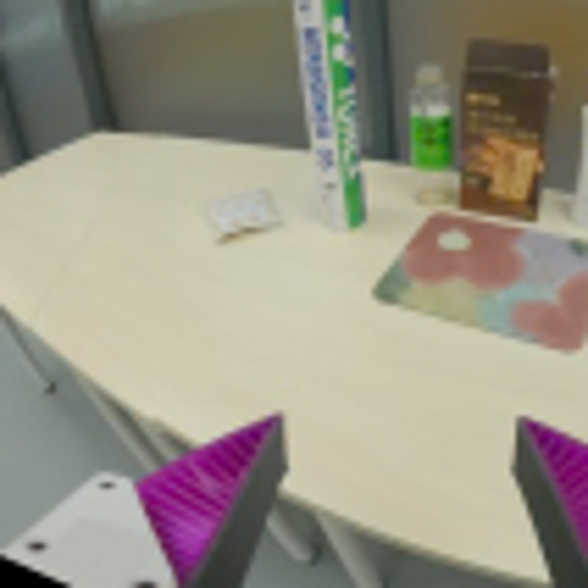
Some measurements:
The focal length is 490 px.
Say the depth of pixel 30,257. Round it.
It's about 82 centimetres away.

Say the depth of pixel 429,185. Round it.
It's about 68 centimetres away.

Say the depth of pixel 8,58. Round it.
It's about 167 centimetres away.

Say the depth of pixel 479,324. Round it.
It's about 50 centimetres away.

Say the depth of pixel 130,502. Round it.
It's about 10 centimetres away.

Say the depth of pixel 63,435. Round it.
It's about 143 centimetres away.

